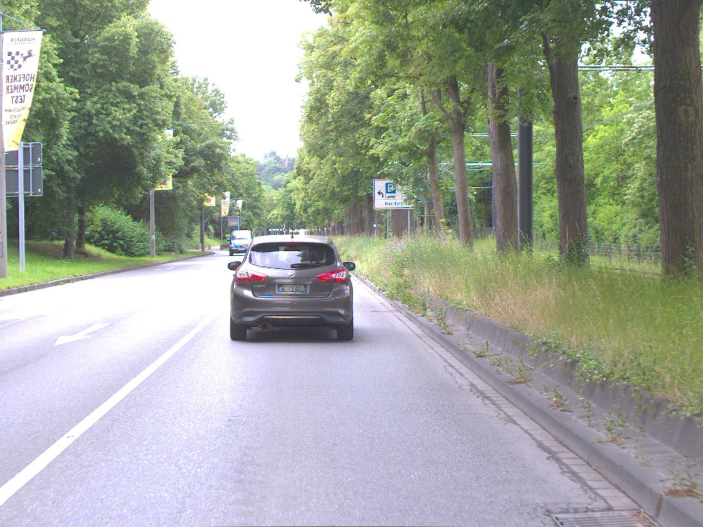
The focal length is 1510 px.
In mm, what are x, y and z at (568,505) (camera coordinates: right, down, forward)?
(1254, 1385, 8716)

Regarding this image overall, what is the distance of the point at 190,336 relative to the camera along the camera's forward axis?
74.1 feet

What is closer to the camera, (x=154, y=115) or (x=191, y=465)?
(x=191, y=465)

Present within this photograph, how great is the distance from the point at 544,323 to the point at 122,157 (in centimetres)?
5773

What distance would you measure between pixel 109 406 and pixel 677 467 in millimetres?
5981

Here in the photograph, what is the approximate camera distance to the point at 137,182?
74.4 metres

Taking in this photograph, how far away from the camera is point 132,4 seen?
242ft

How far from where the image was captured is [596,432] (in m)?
10.8

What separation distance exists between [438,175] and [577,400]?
1721 inches

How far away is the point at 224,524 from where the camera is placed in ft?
26.3

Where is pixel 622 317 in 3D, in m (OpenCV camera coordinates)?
(2.44, 0.48, 13.56)

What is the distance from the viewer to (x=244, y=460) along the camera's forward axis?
10189mm

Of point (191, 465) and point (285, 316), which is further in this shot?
point (285, 316)

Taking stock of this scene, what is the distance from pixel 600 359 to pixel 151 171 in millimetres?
59790

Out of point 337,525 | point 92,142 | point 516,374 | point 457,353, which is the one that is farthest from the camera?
point 92,142

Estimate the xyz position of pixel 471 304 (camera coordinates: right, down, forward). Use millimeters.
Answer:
(1917, 648, 24089)

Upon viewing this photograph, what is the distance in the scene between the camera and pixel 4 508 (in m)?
8.41

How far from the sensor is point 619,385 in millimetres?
11475

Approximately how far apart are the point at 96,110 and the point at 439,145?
77.4 ft

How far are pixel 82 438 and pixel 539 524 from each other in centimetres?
434

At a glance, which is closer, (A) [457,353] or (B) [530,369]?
(B) [530,369]

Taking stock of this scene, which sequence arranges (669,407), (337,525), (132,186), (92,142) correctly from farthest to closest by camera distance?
(132,186) > (92,142) > (669,407) > (337,525)

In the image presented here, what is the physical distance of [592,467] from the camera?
10.2 metres
